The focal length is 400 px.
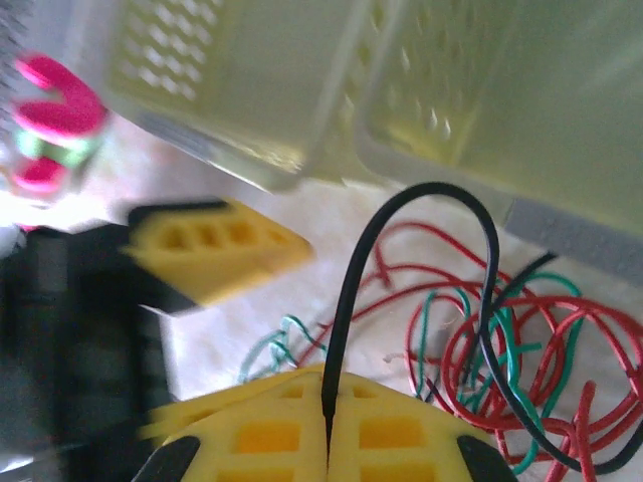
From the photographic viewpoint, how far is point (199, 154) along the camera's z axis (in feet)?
0.670

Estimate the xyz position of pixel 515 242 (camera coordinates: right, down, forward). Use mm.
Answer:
(93, -1, 188)

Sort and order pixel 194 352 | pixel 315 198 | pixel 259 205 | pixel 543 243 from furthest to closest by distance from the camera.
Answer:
pixel 194 352
pixel 259 205
pixel 315 198
pixel 543 243

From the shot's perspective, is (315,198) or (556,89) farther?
(315,198)

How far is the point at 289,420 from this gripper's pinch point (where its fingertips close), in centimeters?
2.5

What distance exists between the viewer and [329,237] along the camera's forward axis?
0.254 metres

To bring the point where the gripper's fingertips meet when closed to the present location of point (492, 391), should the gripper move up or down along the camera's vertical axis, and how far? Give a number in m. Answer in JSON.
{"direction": "down", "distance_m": 0.034}

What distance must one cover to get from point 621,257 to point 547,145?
98 mm

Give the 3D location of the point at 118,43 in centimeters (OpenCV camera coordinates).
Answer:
(-13.9, -13.7, 26.6)

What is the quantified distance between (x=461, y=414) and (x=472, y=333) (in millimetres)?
39

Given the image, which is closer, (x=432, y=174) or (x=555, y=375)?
(x=432, y=174)

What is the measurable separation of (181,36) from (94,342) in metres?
0.249

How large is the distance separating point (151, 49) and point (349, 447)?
307mm

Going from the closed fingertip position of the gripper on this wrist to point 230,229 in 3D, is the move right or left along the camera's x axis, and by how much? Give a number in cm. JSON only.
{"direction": "left", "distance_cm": 3.5}

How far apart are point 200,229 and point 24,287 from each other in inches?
2.36

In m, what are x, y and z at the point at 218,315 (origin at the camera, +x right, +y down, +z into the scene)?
(-0.083, 0.057, 0.317)

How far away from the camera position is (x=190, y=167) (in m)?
0.347

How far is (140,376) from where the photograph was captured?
145mm

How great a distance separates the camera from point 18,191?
16.66 inches

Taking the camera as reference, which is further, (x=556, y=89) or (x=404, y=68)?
(x=556, y=89)

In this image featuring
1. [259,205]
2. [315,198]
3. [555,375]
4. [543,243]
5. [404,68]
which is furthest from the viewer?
[259,205]

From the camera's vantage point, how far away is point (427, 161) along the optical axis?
0.130 meters

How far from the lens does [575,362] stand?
0.172m

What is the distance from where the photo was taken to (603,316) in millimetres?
166

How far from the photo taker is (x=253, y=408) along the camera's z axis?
73 mm

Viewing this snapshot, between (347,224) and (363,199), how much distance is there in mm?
19

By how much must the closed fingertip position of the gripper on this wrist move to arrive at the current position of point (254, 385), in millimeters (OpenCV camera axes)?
(-21, 8, 28)
